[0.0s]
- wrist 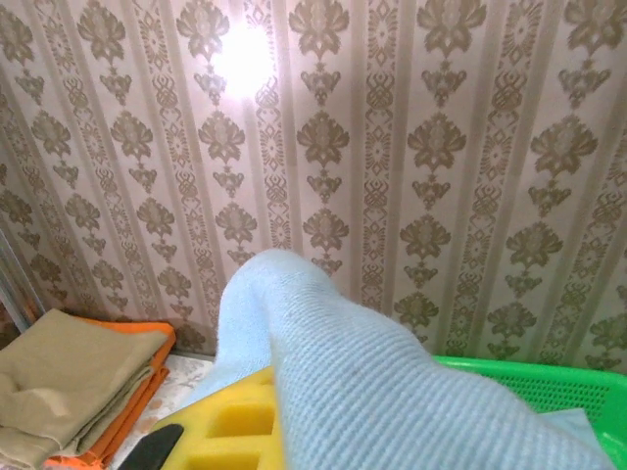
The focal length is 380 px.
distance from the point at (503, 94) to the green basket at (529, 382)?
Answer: Around 423 mm, point to point.
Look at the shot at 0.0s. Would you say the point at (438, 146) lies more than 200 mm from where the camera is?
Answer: yes
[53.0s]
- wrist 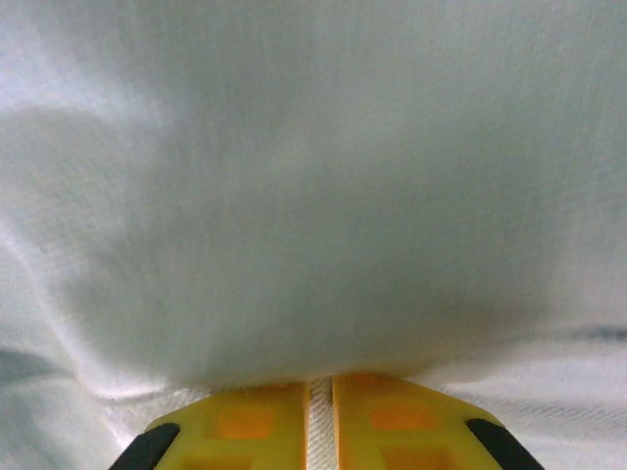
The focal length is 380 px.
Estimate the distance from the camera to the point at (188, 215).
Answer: Roughly 75 mm from the viewpoint.
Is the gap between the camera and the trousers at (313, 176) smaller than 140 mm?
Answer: yes
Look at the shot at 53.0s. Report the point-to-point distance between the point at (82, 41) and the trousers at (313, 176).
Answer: Roughly 43 mm.
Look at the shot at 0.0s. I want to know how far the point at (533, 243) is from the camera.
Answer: Its depth is about 502 mm.
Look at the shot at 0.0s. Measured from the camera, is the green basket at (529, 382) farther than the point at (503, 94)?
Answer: yes
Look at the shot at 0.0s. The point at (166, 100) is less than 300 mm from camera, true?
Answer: no
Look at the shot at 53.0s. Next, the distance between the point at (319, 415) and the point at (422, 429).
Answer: I'd say 36 mm.
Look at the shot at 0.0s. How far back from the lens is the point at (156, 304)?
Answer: It's 727 mm away.
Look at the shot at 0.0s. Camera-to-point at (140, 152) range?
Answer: Around 561 mm.
